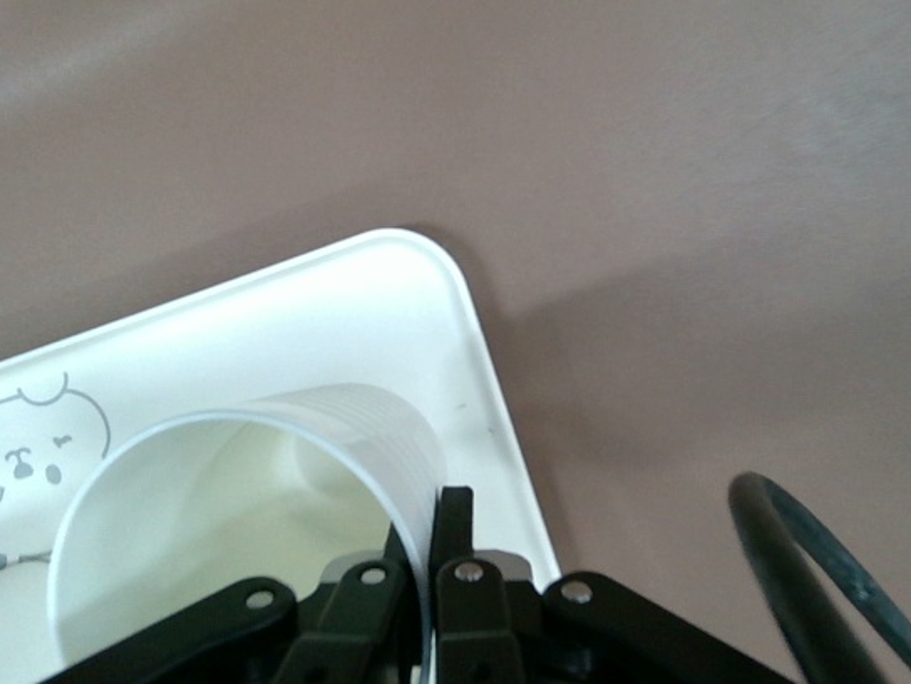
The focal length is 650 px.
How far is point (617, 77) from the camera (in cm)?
25.9
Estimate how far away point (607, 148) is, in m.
0.261
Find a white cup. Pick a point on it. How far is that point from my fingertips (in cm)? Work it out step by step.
Where the fingertips would meet: at (435, 520), depth ≈ 16.4 cm
White cup: at (270, 487), depth ≈ 19.4 cm
Ahead = object depth − fingertip depth = 19.4 − 16.4 = 3.0 cm
Right of the fingertips ≈ -5.1 cm
Down from the fingertips ≈ 0.1 cm
Total distance = √(ahead² + right² + down²) = √(3.0² + (-5.1)² + 0.1²) = 5.9 cm
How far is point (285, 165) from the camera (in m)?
0.283
